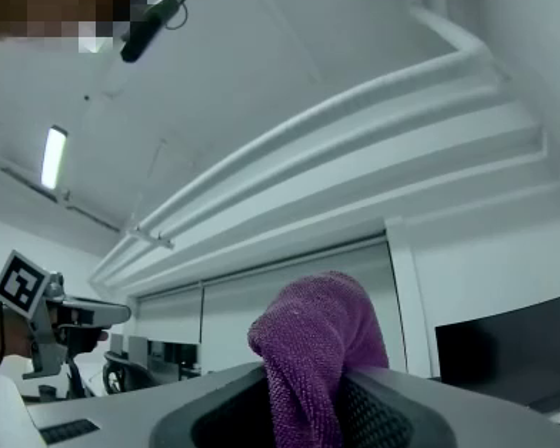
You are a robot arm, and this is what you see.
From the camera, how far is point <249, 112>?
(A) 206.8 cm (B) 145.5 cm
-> A
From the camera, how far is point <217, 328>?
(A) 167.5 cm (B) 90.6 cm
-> A
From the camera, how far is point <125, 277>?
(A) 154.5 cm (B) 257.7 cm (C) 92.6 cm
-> B
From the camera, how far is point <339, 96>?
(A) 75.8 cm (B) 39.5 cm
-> A
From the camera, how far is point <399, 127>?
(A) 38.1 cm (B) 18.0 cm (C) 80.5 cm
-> C
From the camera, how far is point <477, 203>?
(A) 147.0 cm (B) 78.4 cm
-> B
